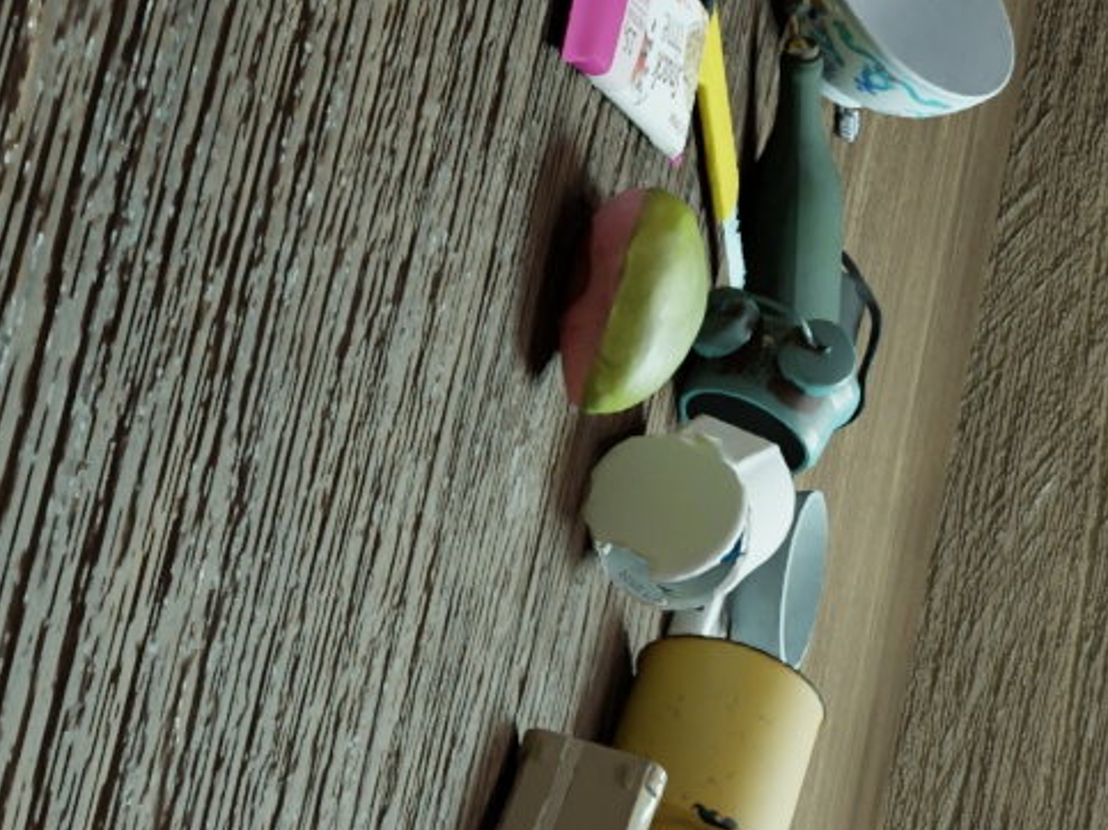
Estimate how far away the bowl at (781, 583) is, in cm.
121.6
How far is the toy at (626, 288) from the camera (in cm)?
82.5
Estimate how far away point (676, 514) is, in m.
0.90
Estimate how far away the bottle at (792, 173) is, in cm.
113.8
